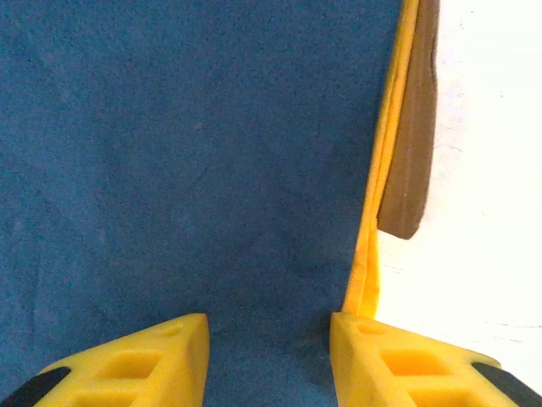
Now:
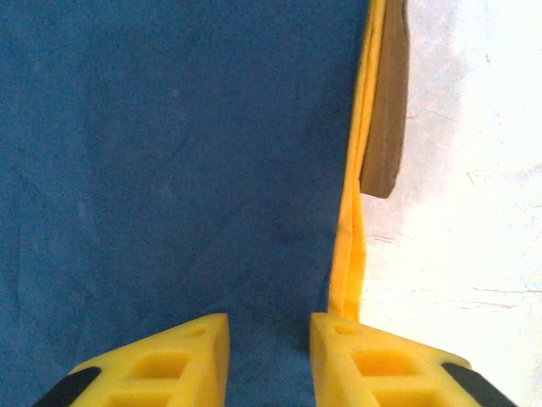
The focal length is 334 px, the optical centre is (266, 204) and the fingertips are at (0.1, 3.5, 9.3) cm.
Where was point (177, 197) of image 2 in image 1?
[195, 226]
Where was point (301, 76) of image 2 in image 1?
[324, 114]
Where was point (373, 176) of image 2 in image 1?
[393, 216]
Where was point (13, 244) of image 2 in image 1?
[33, 267]
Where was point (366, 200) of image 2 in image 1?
[383, 238]
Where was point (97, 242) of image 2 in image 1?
[115, 267]
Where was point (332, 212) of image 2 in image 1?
[348, 246]
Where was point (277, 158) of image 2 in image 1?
[296, 192]
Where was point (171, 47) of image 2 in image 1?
[197, 81]
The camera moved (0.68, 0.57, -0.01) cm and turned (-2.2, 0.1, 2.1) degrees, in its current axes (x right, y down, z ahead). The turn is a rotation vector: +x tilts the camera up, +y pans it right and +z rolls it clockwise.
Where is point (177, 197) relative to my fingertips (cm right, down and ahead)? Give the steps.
In image 1: (195, 226)
Lens distortion: small
Corrected for the turn = (195, 226) rotated by (2.2, -0.1, -2.1) degrees = (195, 216)
Shift in y = 216 − 197 = 19 px
Pixels from centre = 216 − 204 = 12 px
Depth = (focal length × move down − pixels from centre × move ahead) ÷ shift = (334 × 0.57 − 12 × (-0.01)) ÷ 19 = (190.38 − (-0.12)) ÷ 19 = 190.5 ÷ 19 = 10.0 cm
Right of the camera = (x − centre x) × depth ÷ focal length = (177 − 266) × 10.0 ÷ 334 = -2.7 cm
Down from the camera = (y − centre y) × depth ÷ focal length = (197 − 204) × 10.0 ÷ 334 = -0.2 cm
From the fingertips = (right, down, depth) − fingertips = (-2.7, -0.2, 10.0) − (0.1, 3.5, 9.3) = (-2.8, -3.7, 0.7) cm
Would the fingertips close on that exact spot? no
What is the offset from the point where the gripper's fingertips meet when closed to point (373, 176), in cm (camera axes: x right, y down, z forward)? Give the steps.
In image 1: (393, 216)
Lens distortion: small
Corrected for the turn = (393, 216) rotated by (2.2, -0.1, -2.1) degrees = (392, 199)
Shift in y = 199 − 176 = 23 px
Pixels from centre = 199 − 204 = -5 px
Depth = (focal length × move down − pixels from centre × move ahead) ÷ shift = (334 × 0.57 − (-5) × (-0.01)) ÷ 23 = (190.38 − 0.05) ÷ 23 = 190.33 ÷ 23 = 8.3 cm
Right of the camera = (x − centre x) × depth ÷ focal length = (373 − 266) × 8.3 ÷ 334 = 2.7 cm
Down from the camera = (y − centre y) × depth ÷ focal length = (176 − 204) × 8.3 ÷ 334 = -0.7 cm
From the fingertips = (right, down, depth) − fingertips = (2.7, -0.7, 8.3) − (0.1, 3.5, 9.3) = (2.6, -4.2, -1.0) cm
Would the fingertips close on that exact spot? no
